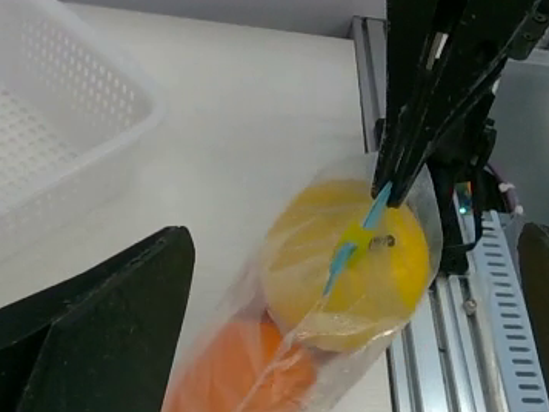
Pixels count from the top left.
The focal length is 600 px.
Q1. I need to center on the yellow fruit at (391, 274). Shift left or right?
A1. right

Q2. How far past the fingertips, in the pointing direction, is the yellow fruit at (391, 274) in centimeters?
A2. 4.7 centimeters

